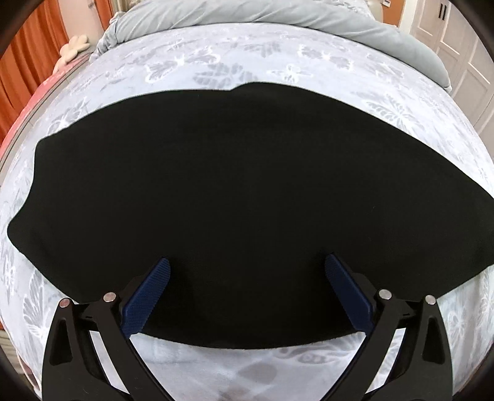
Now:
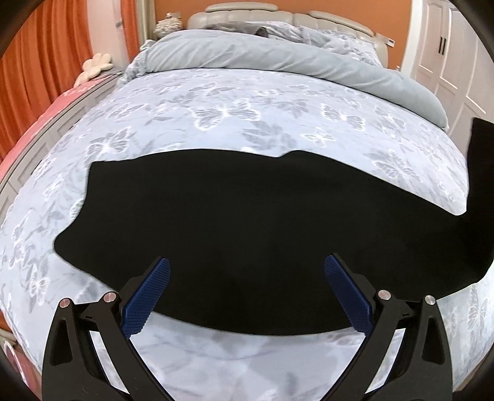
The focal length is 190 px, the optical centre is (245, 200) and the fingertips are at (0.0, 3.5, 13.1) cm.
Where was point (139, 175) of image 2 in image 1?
[80, 143]
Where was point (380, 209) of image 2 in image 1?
[374, 155]
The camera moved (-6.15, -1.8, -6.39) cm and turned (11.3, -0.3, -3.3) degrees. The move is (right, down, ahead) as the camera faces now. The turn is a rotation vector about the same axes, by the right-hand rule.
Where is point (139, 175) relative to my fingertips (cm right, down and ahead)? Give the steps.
Match in image 1: (80, 143)
Lens distortion: too large to triangulate
Depth by eye ≈ 23.6 cm
Right of the camera ≈ -14.9 cm
Down from the camera ≈ -3.5 cm
From the fingertips = (right, down, depth) - fingertips = (-14.9, -3.5, 23.6) - (0.0, 3.5, 13.1) = (-14.9, -7.0, 10.5) cm
Would the fingertips close on that exact spot? no
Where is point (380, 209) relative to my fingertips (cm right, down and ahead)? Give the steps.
Match in image 1: (374, 155)
Lens distortion: too large to triangulate
Depth by eye ≈ 21.1 cm
Right of the camera ≈ 18.2 cm
Down from the camera ≈ 1.2 cm
From the fingertips = (right, down, depth) - fingertips = (18.2, 1.2, 21.1) - (0.0, 3.5, 13.1) = (18.2, -2.3, 8.0) cm
Would the fingertips close on that exact spot? no
